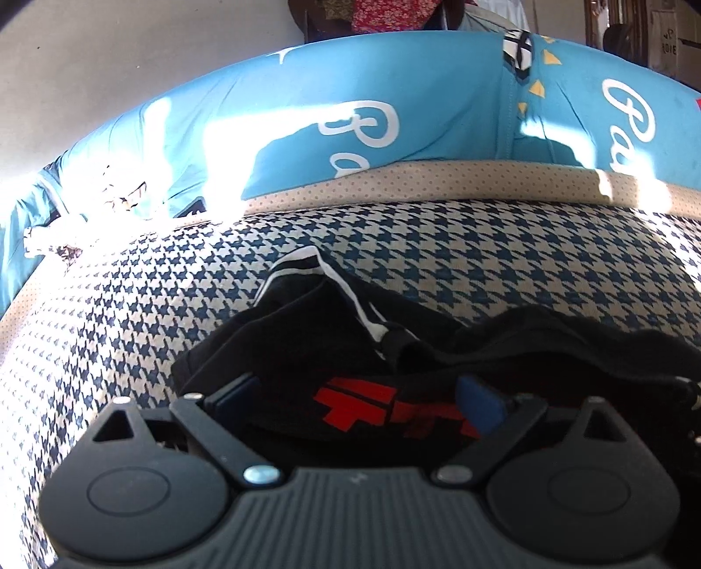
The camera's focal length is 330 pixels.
nearer to lens (pixel [252, 177] / pixel [530, 325]) - Pixel [530, 325]
camera depth of pixel [163, 151] - 33.3 centimeters
pixel [369, 316] distance from lens - 17.8 centimeters
pixel [290, 359] compared to pixel [587, 285], nearer - Pixel [290, 359]
pixel [494, 374] camera range - 15.3 centimeters
pixel [587, 285] distance from pixel [252, 177] - 33.7 centimeters
